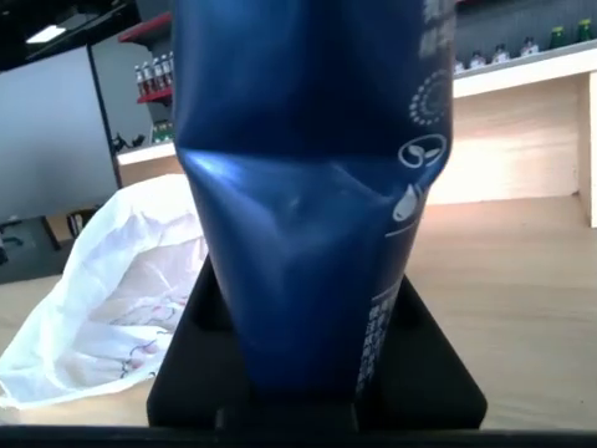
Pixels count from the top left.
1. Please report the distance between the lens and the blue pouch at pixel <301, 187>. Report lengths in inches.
Roughly 2.0 in
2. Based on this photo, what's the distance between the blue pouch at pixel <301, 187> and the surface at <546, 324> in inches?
Roughly 13.8 in
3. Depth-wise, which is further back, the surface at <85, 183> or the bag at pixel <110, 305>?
The surface at <85, 183>
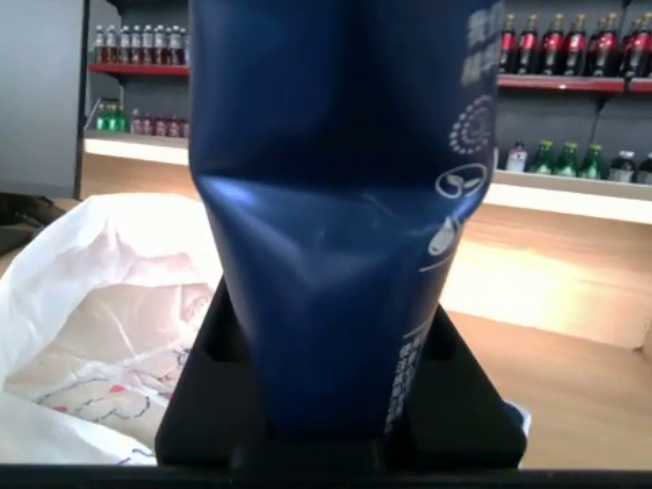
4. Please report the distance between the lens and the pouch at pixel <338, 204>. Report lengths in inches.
Roughly 2.1 in
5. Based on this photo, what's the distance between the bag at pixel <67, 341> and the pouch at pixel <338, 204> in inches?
Roughly 17.0 in
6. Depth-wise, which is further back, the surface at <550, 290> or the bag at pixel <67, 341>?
The surface at <550, 290>
